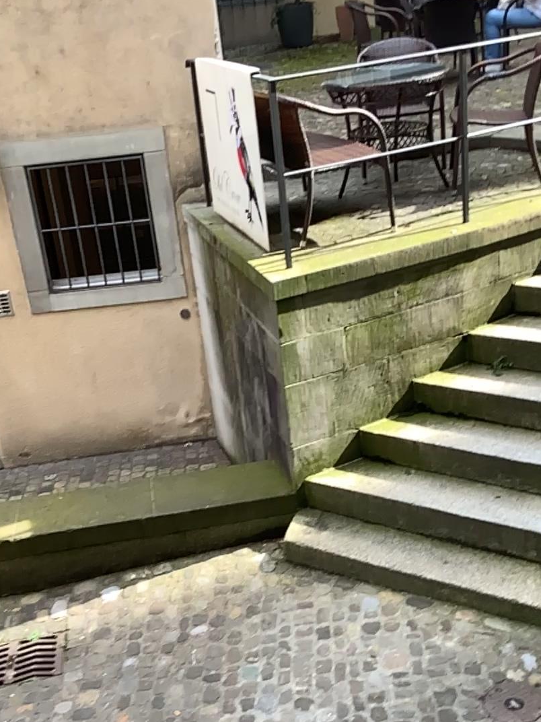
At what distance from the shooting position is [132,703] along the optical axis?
4695mm

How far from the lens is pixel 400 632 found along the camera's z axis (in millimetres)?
4894

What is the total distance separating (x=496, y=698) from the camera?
4340 mm

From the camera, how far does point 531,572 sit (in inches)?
194
